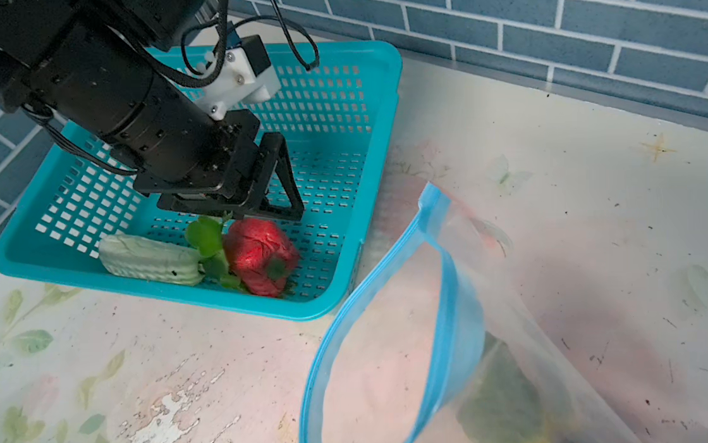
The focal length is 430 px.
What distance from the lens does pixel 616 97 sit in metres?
0.463

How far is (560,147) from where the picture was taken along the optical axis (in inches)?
17.13

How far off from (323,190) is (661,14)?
1.195ft

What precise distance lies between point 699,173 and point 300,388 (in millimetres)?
422

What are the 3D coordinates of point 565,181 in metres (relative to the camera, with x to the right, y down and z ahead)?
(0.215, -0.037, 0.416)

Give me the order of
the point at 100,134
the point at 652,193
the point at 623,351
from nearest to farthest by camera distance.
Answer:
the point at 100,134, the point at 623,351, the point at 652,193

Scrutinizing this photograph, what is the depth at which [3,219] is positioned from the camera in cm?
61.3

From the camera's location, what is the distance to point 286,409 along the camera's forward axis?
38.6 cm

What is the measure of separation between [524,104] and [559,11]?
0.091 meters

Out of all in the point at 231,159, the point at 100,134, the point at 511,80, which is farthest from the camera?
the point at 511,80

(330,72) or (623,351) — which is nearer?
(623,351)

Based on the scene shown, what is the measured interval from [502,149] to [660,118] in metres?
0.164

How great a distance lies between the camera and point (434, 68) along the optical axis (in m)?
0.537

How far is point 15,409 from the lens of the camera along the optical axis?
469 mm

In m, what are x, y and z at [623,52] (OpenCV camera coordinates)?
(0.277, -0.162, 0.421)

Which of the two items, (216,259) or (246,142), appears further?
(216,259)

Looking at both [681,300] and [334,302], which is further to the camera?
[681,300]

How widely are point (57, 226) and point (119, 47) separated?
291 millimetres

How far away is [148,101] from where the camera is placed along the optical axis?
10.68 inches

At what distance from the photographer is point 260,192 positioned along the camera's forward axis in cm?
31.6

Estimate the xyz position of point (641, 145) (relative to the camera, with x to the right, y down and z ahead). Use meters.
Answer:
(0.292, -0.071, 0.411)

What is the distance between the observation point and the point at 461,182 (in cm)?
44.8

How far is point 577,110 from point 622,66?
5.9cm
